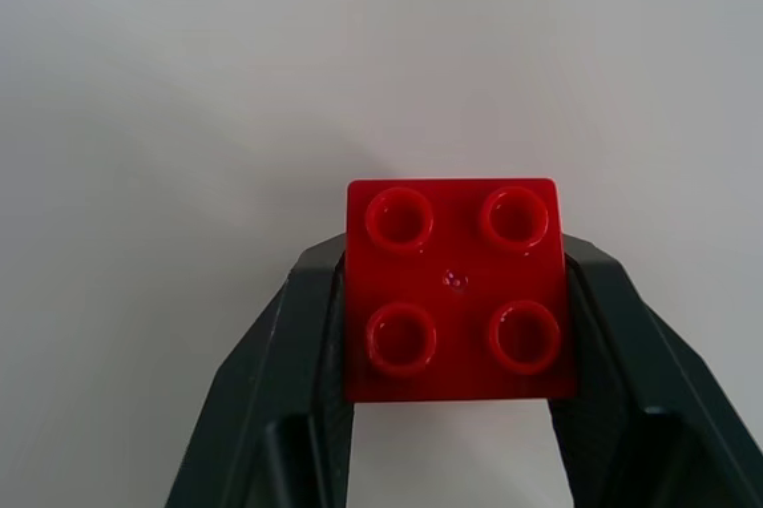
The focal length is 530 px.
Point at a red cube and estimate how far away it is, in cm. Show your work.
Location: (456, 277)
Endpoints: (345, 291), (565, 287)
Span in the image = √((565 − 345)² + (291 − 287)²) = 220 px
Real span ≈ 3.2 cm
Depth = focal length × real span / span in the image = 530 × 3.2 / 220 = 7.7 cm
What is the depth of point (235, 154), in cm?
12.3
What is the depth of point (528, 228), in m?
0.08
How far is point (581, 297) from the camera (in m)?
0.07
